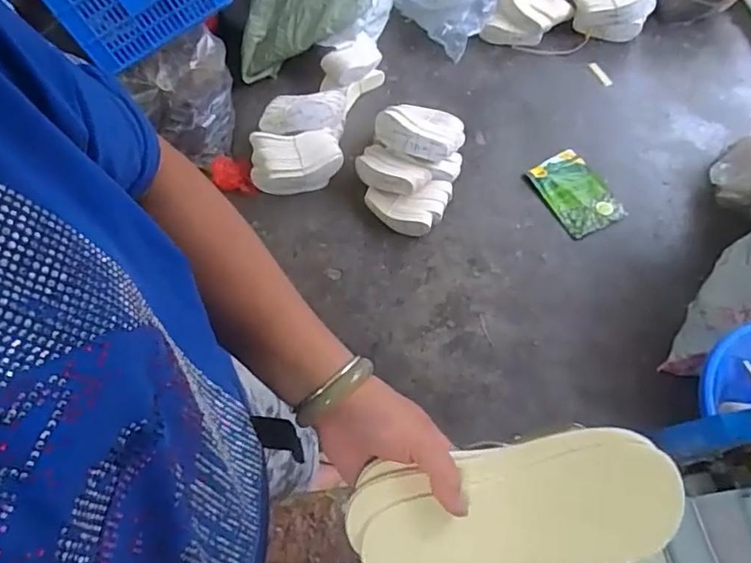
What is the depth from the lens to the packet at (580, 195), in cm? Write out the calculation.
Edge pixels: (547, 158), (602, 229)
Real size across the line of sight ≈ 25.0 cm
Apparent size = √((602 − 547)² + (229 − 158)²) = 90 px
Focal length ≈ 580 px
Distance = focal length × real size / apparent size = 580 × 25.0 / 90 = 161.1 cm
